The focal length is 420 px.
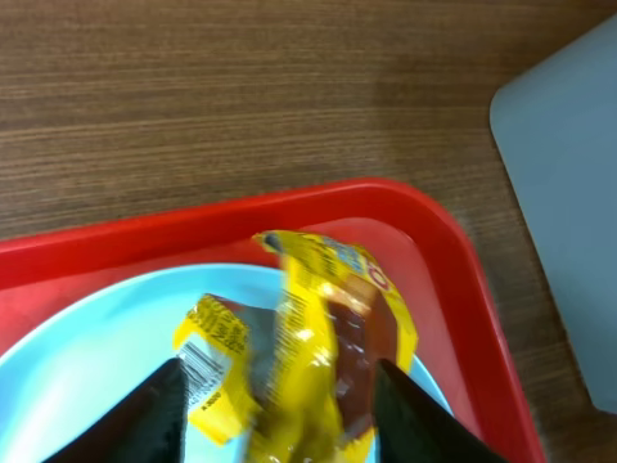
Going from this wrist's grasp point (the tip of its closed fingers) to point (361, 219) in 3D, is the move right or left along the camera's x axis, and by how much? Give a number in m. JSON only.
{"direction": "right", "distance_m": 0.031}

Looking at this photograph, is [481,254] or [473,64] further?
[473,64]

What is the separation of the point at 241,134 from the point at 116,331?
98mm

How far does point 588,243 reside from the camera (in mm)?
191

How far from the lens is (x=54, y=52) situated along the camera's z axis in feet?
0.558

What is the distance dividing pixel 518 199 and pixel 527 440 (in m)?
0.113

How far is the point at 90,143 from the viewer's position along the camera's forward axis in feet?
0.545

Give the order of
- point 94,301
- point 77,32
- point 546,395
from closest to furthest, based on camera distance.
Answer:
point 94,301 < point 77,32 < point 546,395

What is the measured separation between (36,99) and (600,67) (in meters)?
0.228

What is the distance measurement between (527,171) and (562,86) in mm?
41

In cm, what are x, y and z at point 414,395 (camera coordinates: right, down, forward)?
(1.9, 2.9, 7.5)

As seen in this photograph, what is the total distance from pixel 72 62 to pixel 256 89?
0.080m

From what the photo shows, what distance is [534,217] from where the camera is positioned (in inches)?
8.35

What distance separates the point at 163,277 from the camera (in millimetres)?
146

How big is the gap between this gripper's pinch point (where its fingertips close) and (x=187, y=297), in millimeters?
74

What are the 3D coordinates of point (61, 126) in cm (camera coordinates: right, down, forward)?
(-10.1, -4.3, 16.4)

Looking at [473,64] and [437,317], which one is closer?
[437,317]

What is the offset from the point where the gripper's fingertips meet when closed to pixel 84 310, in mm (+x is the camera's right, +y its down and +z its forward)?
(-70, -7, 43)

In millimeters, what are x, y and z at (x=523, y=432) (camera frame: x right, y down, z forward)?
(87, 82, 173)

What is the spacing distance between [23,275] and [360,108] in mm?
164

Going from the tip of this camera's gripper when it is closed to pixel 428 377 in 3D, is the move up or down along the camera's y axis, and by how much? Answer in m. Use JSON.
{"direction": "down", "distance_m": 0.022}

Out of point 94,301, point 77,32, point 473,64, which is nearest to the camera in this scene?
point 94,301

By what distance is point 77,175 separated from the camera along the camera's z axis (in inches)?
6.35

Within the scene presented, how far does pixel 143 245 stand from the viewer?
154 millimetres

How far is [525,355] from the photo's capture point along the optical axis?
20.5cm

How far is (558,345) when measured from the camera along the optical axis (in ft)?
0.695

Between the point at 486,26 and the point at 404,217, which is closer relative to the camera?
the point at 404,217
